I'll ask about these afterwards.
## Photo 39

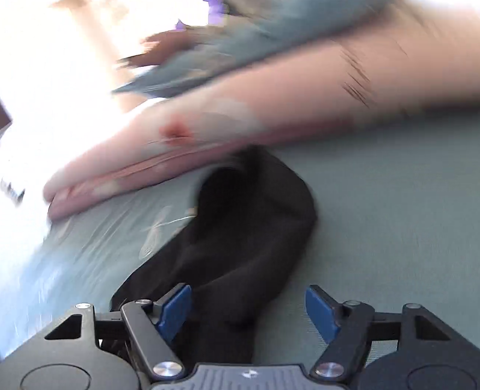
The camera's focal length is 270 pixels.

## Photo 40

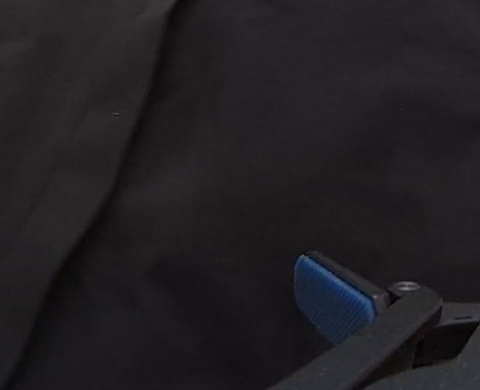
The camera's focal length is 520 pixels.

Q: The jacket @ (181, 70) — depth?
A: ~21.6 cm.
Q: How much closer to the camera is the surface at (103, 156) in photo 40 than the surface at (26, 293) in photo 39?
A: 50.9 cm.
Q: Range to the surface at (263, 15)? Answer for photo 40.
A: ~23.1 cm.
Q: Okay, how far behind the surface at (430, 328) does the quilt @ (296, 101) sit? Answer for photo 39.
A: ~32.0 cm.
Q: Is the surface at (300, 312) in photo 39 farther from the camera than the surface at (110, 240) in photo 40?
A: Yep.
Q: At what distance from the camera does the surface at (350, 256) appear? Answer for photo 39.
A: ~24.7 cm.
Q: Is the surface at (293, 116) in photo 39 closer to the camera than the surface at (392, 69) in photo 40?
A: Nope.
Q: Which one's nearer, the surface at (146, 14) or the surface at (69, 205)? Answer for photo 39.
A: The surface at (69, 205).
